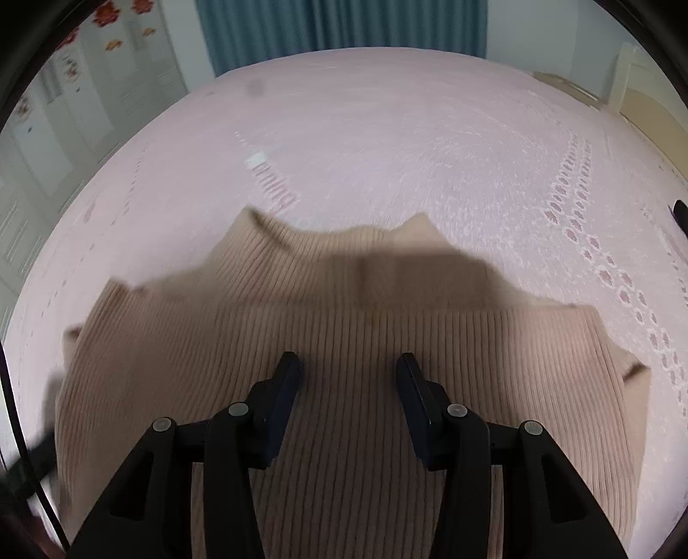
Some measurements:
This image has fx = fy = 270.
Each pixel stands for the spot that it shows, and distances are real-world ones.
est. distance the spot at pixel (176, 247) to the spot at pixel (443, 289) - 20 centimeters
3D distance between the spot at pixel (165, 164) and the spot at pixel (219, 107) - 25 centimeters
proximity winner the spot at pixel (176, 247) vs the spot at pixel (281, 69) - the spot at pixel (176, 247)
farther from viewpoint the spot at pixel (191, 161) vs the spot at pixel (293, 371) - the spot at pixel (191, 161)
